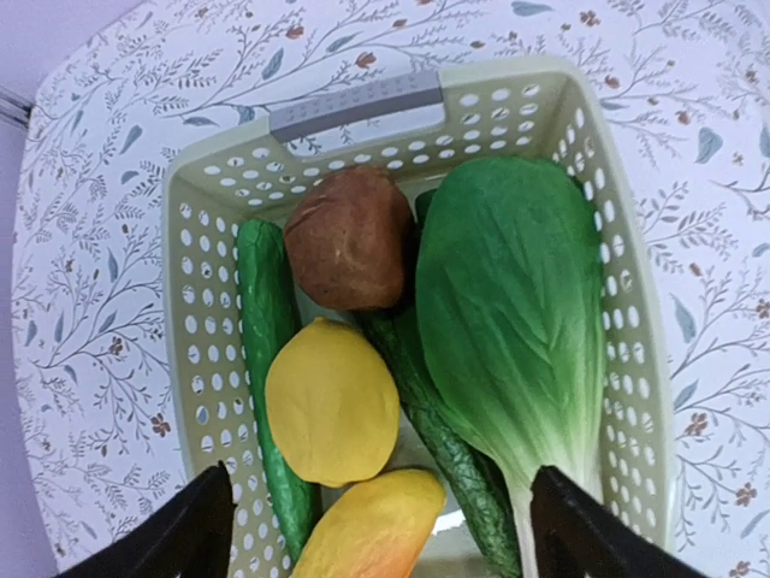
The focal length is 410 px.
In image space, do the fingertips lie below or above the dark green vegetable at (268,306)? below
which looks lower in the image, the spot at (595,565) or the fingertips the spot at (595,565)
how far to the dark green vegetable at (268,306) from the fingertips 147 millimetres
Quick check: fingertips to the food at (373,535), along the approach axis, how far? 40 millimetres
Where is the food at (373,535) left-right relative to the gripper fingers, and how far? left by 4 millimetres
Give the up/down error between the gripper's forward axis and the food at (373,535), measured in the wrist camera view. down by 94 millimetres
